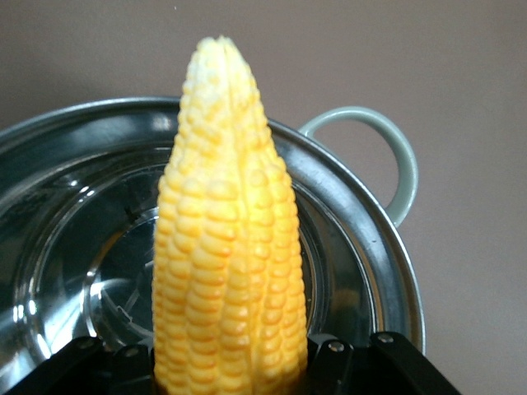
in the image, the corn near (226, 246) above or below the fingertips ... above
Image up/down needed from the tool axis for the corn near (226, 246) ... up
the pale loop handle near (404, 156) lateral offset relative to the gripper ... right by 0.079 metres
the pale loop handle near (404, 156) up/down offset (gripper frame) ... up by 0.081 metres
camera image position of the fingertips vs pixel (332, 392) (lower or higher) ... higher
